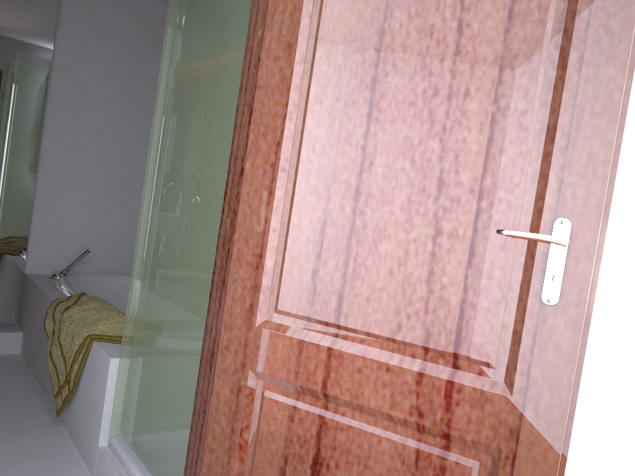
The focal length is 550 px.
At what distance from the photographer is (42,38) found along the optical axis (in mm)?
3259

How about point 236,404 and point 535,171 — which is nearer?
point 535,171

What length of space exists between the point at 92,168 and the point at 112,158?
0.14 metres

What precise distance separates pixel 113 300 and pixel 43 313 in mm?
672

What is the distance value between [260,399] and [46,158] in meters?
2.85

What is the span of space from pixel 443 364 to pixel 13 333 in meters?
3.04

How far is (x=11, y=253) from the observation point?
3.30 m

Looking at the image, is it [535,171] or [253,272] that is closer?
[535,171]

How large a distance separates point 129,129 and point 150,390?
232 centimetres

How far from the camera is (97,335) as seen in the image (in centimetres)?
217

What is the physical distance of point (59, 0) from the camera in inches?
129

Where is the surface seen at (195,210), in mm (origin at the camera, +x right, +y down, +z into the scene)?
(-370, -84, 1670)

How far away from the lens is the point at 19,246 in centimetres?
332

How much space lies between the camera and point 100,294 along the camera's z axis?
348 cm

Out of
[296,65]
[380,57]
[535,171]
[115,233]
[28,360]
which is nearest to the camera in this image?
[535,171]

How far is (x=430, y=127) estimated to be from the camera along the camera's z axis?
97 centimetres

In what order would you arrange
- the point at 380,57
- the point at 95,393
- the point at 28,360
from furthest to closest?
the point at 28,360 → the point at 95,393 → the point at 380,57

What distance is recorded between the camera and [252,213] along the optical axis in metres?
1.14

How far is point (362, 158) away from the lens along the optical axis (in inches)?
40.7

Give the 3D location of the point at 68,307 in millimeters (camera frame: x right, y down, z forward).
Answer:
(-1153, 320, 2547)

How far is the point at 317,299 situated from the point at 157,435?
0.98 meters

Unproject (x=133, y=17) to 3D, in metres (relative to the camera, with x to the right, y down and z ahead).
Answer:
(-1.20, -1.43, 3.57)
